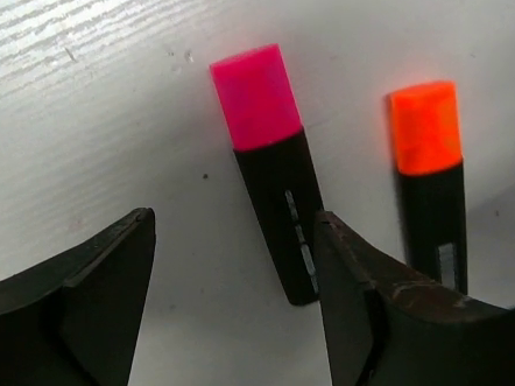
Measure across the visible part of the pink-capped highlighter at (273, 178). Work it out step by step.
Actual size ≈ 2.7 cm
Opposite edges: (245, 187), (312, 167)
Size in the image = sqrt((312 - 245)^2 + (187 - 167)^2) = 70 px
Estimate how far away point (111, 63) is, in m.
0.163
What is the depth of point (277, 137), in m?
0.166
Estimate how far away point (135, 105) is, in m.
0.168
